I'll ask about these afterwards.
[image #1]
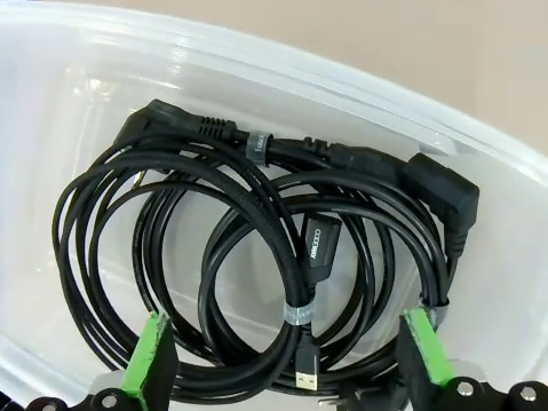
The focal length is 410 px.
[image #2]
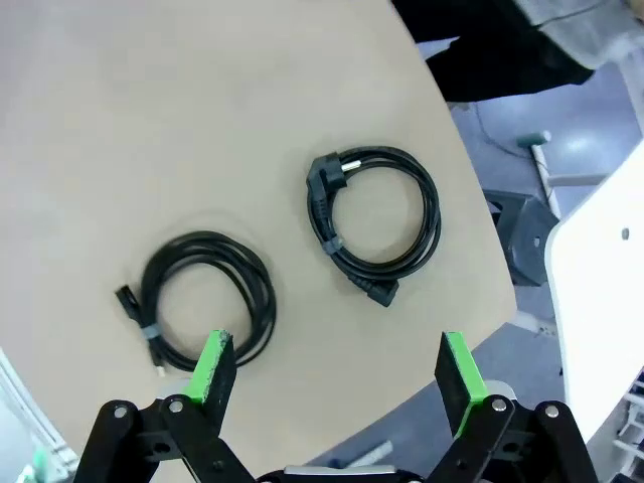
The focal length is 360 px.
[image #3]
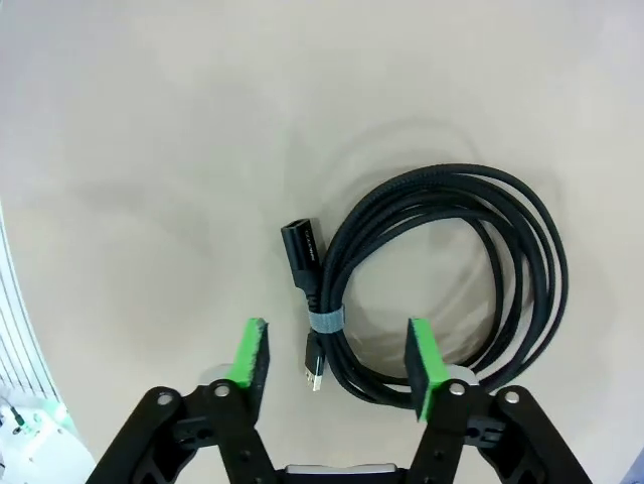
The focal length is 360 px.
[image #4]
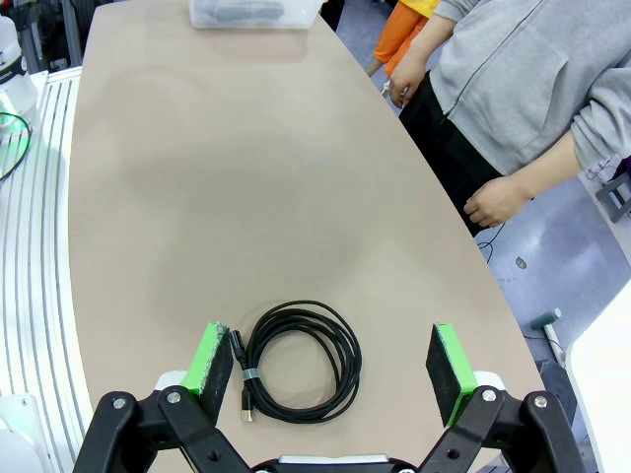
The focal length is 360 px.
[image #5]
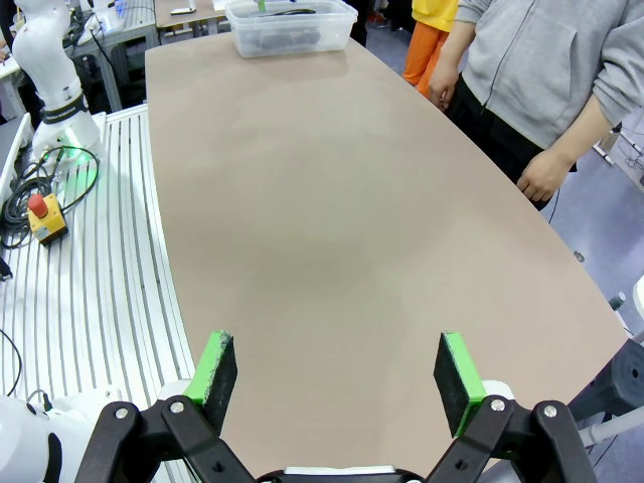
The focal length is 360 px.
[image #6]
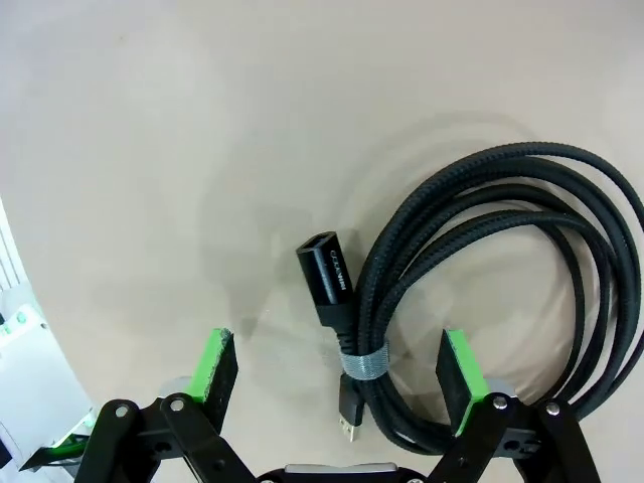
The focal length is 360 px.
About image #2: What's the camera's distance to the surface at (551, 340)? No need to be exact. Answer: It's 69 inches away.
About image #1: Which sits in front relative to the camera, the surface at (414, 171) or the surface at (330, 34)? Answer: Going with the surface at (414, 171).
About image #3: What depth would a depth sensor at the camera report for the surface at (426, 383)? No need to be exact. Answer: Its depth is about 4 inches.
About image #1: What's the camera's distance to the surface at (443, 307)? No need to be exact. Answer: Approximately 9 inches.
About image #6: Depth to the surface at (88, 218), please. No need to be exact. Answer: The depth is 6 inches.
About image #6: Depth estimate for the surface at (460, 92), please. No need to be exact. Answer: Maybe 5 inches.
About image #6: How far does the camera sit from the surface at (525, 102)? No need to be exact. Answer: 4 inches from the camera.
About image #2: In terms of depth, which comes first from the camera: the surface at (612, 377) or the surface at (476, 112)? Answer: The surface at (612, 377).
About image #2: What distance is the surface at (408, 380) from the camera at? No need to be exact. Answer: The camera is 17 inches from the surface at (408, 380).
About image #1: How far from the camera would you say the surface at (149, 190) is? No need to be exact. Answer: Roughly 9 inches from the viewpoint.
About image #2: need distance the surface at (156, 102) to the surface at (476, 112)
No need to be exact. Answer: Approximately 59 inches.
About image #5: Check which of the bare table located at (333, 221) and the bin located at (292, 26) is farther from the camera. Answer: I'd go with the bin.
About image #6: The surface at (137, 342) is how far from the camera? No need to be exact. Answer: Around 7 inches.
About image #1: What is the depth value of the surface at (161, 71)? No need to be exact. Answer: It's about 10 inches away.
